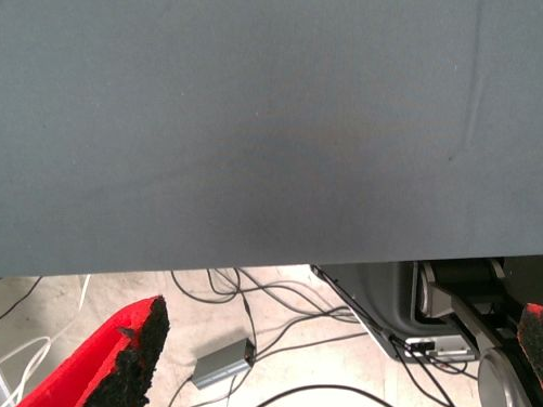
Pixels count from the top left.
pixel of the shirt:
Shirt not found.
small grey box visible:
YES.
